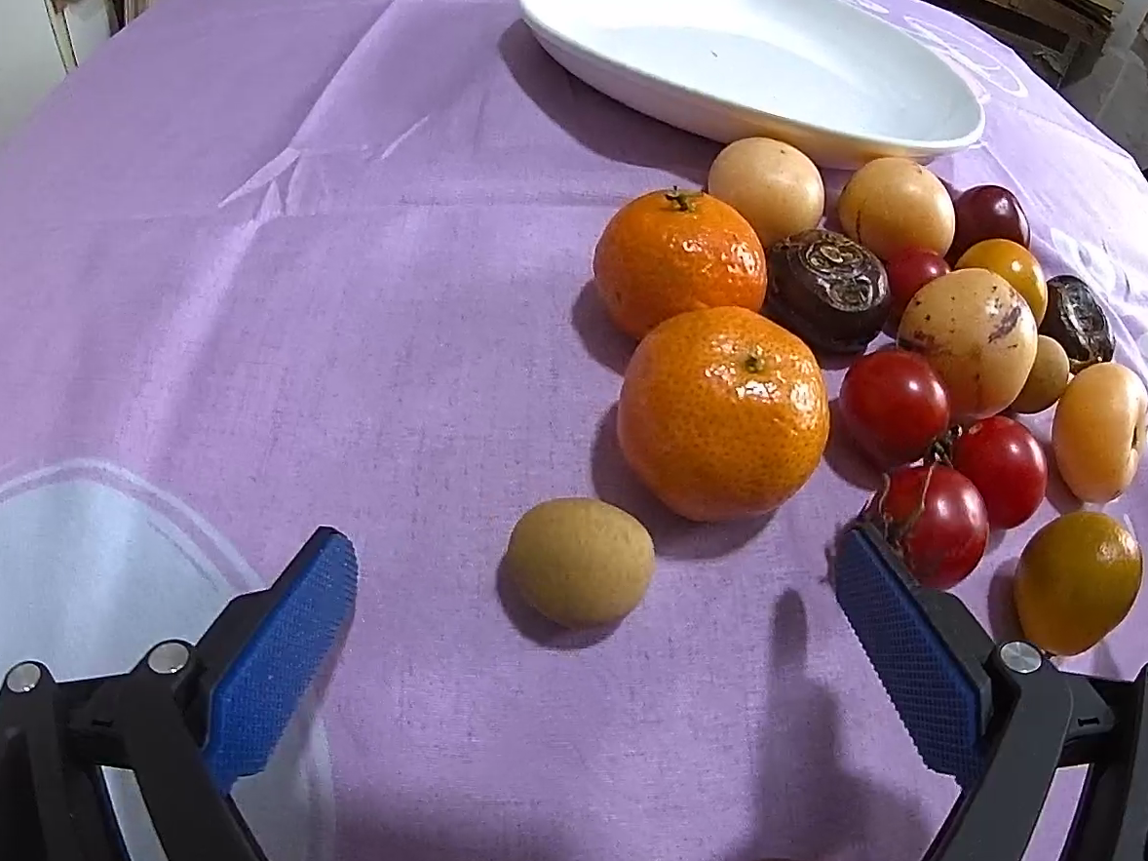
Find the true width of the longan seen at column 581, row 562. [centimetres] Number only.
3.0
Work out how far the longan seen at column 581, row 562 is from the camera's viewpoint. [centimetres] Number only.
11.1
